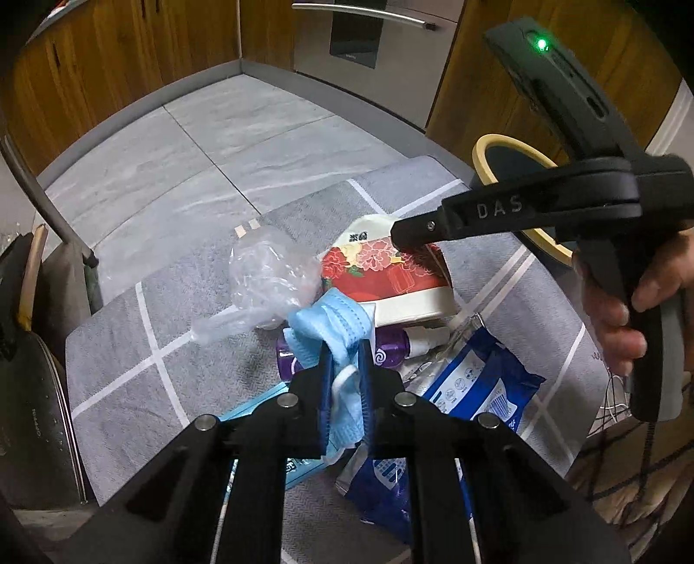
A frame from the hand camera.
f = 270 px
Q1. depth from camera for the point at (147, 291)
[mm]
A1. 197 millimeters

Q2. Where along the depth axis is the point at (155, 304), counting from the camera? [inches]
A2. 7.6 inches

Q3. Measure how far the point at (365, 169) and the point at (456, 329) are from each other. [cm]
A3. 55.0 centimeters

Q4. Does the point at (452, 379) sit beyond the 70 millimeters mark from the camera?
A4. yes

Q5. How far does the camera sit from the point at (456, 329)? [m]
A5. 0.213 meters

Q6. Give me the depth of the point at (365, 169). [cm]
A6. 64.6 centimeters

